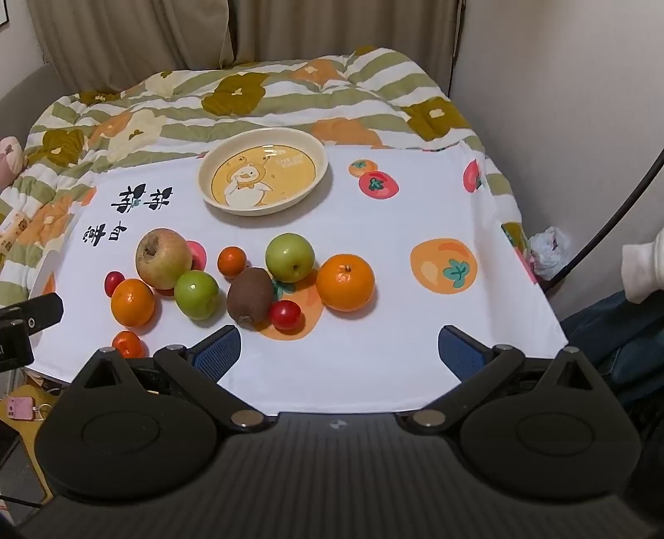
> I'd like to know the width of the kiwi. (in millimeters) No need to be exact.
49 millimetres
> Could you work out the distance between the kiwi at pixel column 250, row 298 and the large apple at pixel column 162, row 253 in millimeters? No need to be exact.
114 millimetres
